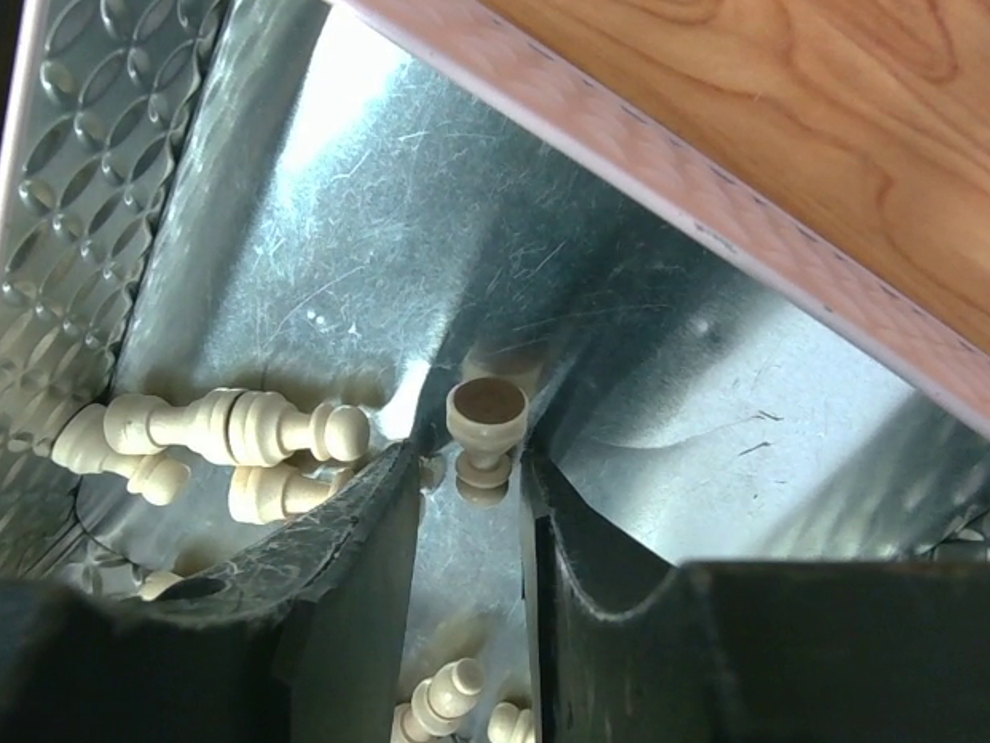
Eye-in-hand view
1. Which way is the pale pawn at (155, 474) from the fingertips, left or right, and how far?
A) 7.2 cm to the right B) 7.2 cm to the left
B)
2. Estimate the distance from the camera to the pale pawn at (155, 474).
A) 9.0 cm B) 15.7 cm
B)
